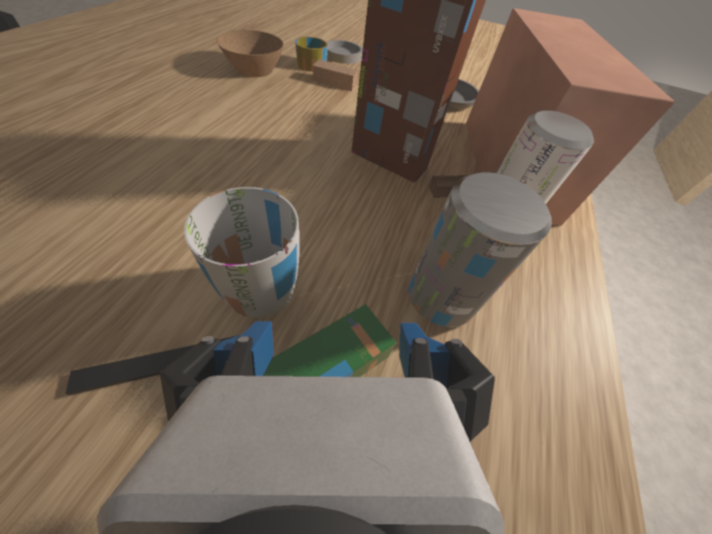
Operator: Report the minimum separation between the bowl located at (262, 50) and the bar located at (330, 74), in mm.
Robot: 54mm
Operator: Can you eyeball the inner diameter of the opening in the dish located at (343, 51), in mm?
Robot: 66mm
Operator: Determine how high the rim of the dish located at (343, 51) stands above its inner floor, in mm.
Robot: 11mm
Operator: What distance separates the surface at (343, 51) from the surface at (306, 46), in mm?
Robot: 89mm
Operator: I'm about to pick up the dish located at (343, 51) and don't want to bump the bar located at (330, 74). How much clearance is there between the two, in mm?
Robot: 70mm
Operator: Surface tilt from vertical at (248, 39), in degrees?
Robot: 26 deg
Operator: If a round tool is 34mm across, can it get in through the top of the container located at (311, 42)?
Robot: yes
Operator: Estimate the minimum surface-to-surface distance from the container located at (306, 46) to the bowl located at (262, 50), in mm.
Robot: 24mm
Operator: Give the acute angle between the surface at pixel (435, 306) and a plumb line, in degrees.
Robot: 0 deg
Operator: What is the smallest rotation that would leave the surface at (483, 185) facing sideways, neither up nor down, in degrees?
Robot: 90 deg
